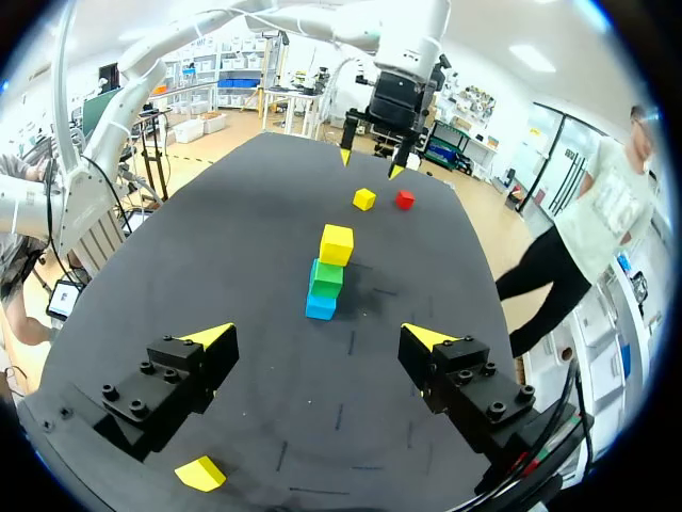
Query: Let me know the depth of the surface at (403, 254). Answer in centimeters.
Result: 37
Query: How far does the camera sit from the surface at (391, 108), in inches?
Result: 10
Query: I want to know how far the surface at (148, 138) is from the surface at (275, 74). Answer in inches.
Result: 95
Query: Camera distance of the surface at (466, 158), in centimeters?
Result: 299
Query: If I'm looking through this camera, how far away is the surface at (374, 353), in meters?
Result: 0.24
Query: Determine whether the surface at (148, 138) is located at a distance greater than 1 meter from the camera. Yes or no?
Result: Yes
